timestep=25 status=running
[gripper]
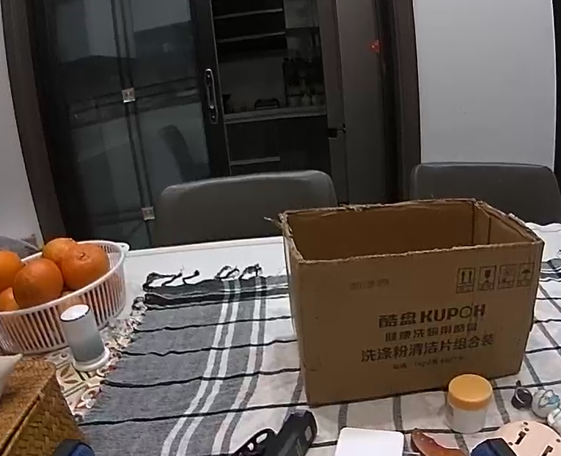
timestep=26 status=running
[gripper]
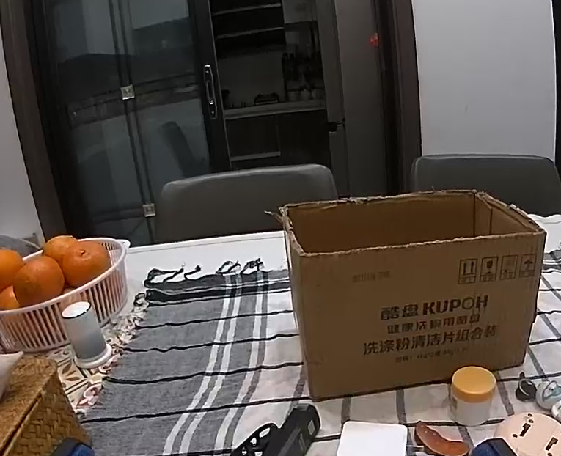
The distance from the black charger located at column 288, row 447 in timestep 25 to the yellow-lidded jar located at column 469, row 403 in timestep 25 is 15.7 cm.
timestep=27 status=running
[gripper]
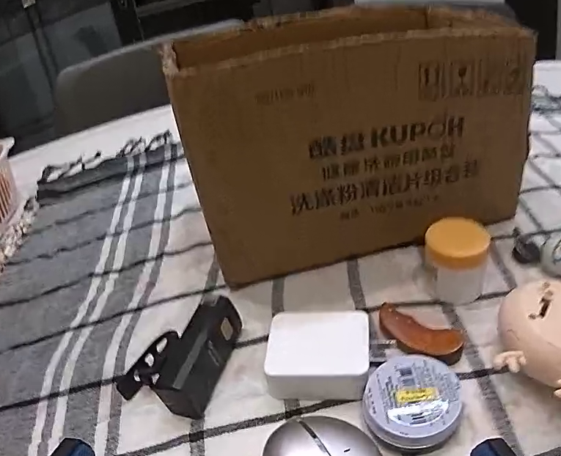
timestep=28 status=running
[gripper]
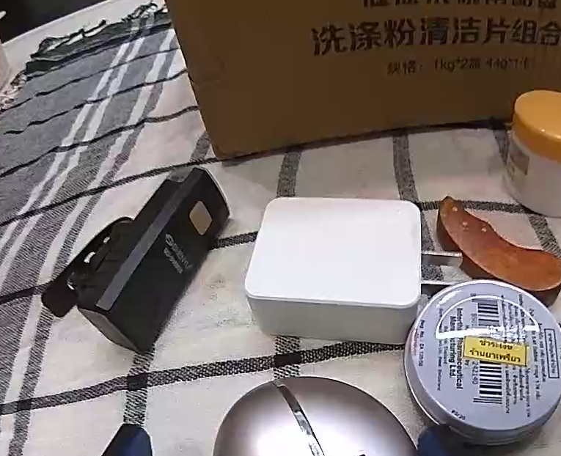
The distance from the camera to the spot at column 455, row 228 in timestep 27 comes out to 26.3 cm.
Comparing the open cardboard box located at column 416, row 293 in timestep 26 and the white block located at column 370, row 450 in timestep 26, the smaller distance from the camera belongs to the white block.
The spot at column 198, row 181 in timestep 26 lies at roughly 90.9 cm from the camera.
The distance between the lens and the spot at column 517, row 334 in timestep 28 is 11.4 cm.
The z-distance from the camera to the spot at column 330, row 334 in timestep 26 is 37.7 cm.
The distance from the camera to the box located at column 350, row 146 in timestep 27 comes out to 26.3 cm.
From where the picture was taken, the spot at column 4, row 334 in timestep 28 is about 17.0 cm away.
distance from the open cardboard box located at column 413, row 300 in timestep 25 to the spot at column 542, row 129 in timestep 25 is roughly 159.0 cm
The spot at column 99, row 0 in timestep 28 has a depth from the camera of 59.7 cm.
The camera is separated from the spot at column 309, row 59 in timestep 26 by 365.5 cm.
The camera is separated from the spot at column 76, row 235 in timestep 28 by 20.3 cm.
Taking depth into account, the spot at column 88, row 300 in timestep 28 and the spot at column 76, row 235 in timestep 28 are 7.7 cm apart.
